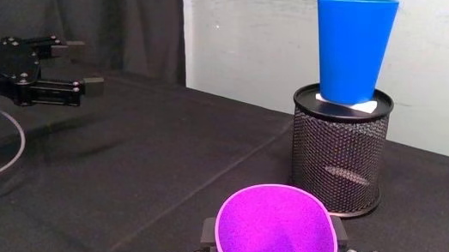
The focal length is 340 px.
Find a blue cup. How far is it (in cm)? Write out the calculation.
Position in the image: (354, 26)
Endpoints: (319, 51), (384, 51)
Size in the image = 384 - 319 = 65 px
True size ≈ 4.9 cm
Depth = focal length × true size / size in the image = 340 × 4.9 / 65 = 25.6 cm
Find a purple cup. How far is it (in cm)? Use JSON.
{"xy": [275, 233], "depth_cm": 16.7}
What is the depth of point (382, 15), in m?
0.243
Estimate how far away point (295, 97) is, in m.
0.296
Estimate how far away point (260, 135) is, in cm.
45.2
